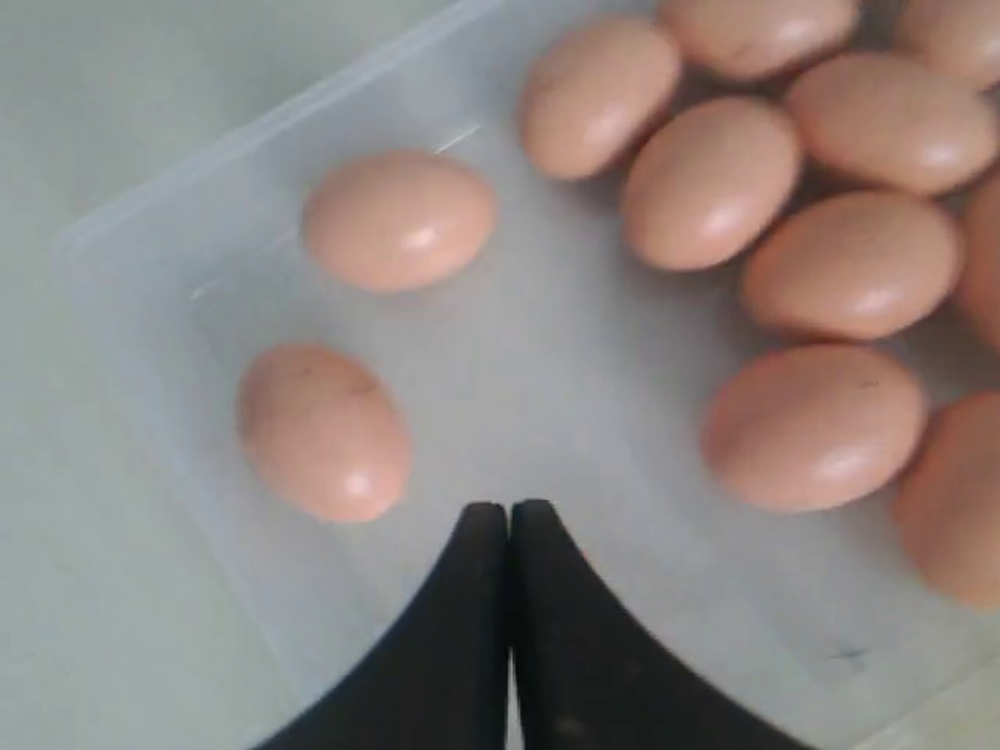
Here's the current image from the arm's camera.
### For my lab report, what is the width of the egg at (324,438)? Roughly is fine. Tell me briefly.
Roughly 0.06 m.

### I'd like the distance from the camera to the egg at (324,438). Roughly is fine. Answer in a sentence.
The depth is 0.20 m.

